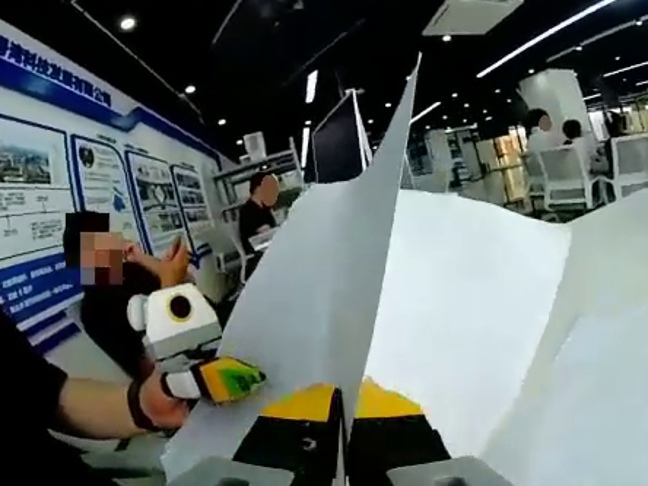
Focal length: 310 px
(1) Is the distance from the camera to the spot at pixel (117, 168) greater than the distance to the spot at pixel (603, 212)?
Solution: yes
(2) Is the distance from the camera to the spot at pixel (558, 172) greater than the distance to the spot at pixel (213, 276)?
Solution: no
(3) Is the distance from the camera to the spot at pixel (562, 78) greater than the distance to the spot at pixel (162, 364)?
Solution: yes
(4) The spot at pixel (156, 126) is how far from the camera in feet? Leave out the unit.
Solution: 9.8
